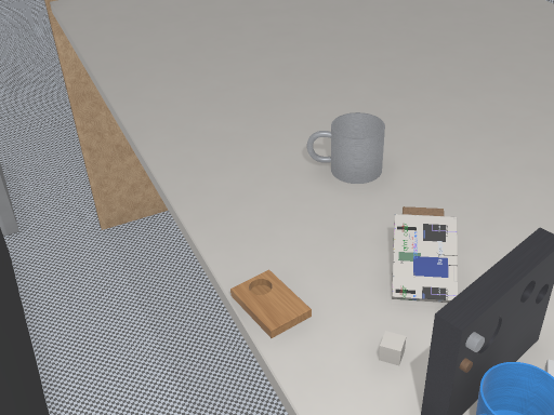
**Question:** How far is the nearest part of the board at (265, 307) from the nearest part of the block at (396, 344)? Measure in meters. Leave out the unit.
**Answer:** 0.10

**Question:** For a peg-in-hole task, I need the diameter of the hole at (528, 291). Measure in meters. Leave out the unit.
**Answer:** 0.03

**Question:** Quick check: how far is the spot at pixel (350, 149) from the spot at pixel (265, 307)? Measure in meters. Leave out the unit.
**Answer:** 0.31

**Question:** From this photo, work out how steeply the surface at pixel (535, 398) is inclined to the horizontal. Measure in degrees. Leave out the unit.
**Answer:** 87

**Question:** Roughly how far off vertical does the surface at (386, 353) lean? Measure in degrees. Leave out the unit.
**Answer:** 1

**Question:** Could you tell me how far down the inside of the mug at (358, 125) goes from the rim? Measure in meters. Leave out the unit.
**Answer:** 0.07

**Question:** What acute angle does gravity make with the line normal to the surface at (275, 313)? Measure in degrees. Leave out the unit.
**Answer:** 0

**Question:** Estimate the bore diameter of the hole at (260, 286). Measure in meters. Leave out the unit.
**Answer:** 0.03

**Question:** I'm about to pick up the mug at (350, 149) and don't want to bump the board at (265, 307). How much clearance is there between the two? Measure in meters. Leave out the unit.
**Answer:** 0.24

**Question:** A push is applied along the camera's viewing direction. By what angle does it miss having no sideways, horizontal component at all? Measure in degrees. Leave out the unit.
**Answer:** 53

